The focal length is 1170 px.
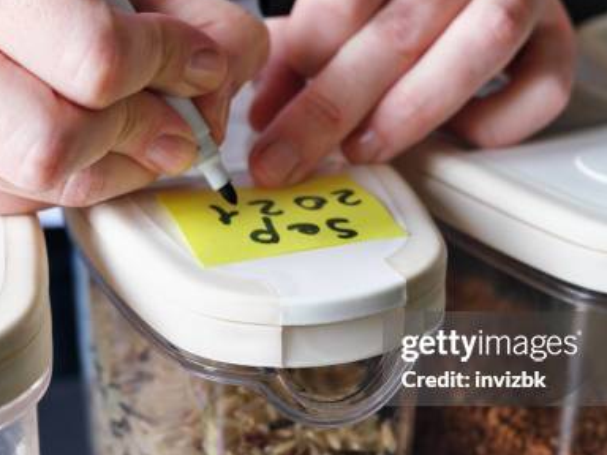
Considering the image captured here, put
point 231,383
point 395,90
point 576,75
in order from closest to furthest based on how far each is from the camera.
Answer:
point 231,383 < point 395,90 < point 576,75

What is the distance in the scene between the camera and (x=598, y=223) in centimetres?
56

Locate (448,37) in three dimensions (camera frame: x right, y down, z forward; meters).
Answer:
(0.08, -0.10, 0.63)

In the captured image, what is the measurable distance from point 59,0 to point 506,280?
0.29m

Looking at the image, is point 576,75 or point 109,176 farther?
point 576,75

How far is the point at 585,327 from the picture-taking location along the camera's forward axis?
23.6 inches

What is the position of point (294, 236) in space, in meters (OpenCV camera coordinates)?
(0.00, 0.00, 0.54)

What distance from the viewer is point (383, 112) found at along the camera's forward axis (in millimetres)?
622

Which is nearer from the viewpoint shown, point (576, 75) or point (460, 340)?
point (460, 340)

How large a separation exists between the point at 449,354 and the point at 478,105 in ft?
0.55

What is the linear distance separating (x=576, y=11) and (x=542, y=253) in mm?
1034

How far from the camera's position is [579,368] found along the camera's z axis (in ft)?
2.01

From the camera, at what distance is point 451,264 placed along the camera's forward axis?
0.66 metres

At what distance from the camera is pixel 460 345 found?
22.2 inches

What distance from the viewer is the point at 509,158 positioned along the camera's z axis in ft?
2.10

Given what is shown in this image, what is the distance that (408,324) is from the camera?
518 millimetres

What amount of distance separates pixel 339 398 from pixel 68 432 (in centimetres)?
43

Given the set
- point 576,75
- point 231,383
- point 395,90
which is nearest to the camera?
point 231,383

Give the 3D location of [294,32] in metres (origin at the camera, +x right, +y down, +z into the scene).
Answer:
(0.00, -0.11, 0.65)

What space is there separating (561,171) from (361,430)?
18 centimetres

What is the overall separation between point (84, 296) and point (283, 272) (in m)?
0.23

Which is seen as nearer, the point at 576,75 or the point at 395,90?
the point at 395,90

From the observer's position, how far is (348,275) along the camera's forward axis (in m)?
0.50
